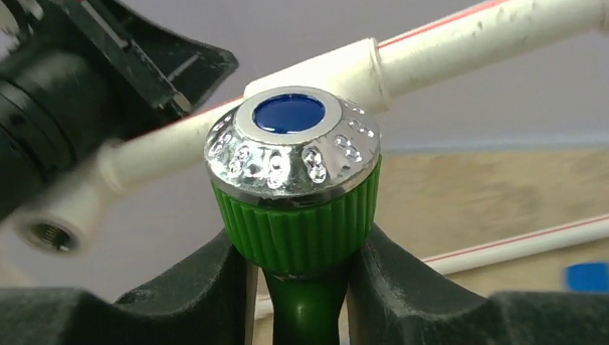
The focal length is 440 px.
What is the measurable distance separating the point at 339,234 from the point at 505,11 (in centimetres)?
12.8

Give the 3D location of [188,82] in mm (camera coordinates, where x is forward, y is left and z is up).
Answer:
(265, 70, 54)

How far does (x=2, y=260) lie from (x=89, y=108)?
0.175m

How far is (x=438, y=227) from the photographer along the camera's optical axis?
2.001 ft

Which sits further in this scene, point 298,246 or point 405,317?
point 298,246

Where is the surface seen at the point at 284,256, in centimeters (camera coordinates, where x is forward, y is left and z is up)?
(9.6, 0.4, -1.8)

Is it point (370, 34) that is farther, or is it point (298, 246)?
point (370, 34)

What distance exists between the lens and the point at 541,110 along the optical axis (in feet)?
2.029

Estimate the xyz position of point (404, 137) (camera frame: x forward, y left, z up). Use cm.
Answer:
(77.4, -17.7, 6.3)

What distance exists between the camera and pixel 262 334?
0.599m

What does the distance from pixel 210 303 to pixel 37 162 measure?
0.158 m

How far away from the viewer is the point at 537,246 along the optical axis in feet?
1.654

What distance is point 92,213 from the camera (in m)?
0.228

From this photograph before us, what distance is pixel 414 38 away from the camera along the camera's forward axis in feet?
0.594

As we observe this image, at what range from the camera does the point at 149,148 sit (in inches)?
8.69

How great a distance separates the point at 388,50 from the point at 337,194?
0.114 m

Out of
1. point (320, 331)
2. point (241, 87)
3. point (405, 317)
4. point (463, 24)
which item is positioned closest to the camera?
point (405, 317)

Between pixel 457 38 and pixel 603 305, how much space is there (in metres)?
0.159

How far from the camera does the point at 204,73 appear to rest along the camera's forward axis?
277mm

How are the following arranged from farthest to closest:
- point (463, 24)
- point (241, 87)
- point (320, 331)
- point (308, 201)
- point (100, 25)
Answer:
1. point (241, 87)
2. point (100, 25)
3. point (463, 24)
4. point (320, 331)
5. point (308, 201)

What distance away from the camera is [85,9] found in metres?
0.209

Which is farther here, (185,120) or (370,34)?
(370,34)

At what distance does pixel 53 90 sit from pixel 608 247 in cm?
55.0
